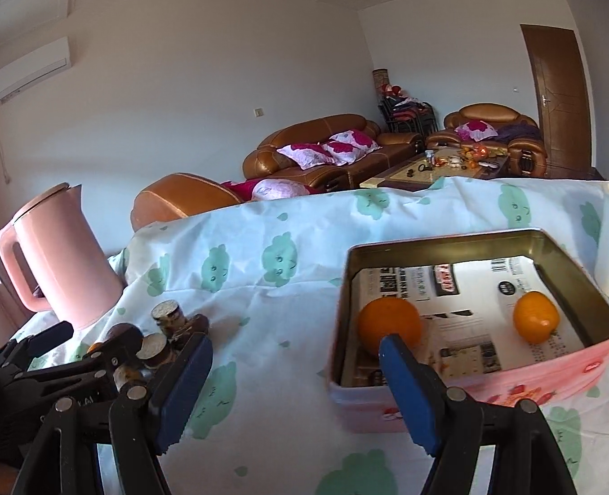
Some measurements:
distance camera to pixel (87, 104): 1.5 m
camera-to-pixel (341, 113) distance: 3.5 m
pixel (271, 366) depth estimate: 0.2 m
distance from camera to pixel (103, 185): 1.8 m
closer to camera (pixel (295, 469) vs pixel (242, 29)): pixel (295, 469)
